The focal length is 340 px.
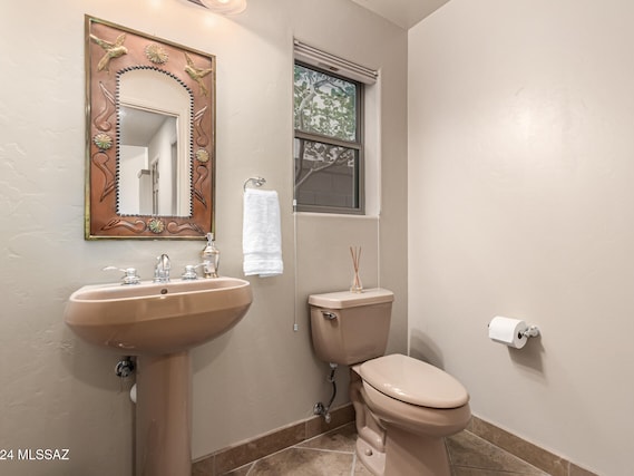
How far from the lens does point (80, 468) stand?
1228 mm

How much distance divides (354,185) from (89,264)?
1425 millimetres

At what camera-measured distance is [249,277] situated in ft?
5.16

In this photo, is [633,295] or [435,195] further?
[435,195]

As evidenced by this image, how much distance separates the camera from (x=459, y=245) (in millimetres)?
1835

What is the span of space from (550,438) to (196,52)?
2271 millimetres

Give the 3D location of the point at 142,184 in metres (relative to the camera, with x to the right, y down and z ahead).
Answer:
(-0.68, -0.21, 1.34)

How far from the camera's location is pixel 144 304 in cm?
95

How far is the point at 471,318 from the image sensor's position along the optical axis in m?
1.77

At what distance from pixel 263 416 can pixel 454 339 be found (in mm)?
1088

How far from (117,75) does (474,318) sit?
195 centimetres

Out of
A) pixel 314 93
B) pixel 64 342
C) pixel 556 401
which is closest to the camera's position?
pixel 64 342

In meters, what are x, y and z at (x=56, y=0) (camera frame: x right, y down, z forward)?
(-0.90, -0.82, 1.20)

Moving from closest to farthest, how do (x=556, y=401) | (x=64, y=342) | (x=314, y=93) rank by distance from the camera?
1. (x=64, y=342)
2. (x=556, y=401)
3. (x=314, y=93)

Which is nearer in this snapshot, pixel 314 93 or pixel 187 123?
pixel 187 123

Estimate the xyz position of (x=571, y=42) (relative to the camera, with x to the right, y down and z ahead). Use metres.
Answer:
(1.08, -0.83, 1.39)

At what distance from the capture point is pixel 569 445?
1377mm

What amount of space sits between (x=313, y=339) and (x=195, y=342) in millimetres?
754

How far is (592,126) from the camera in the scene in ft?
4.35

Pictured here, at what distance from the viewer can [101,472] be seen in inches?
49.6

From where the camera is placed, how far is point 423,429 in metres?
1.20

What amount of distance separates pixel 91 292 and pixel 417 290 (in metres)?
1.67

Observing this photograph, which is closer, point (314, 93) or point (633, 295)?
point (633, 295)
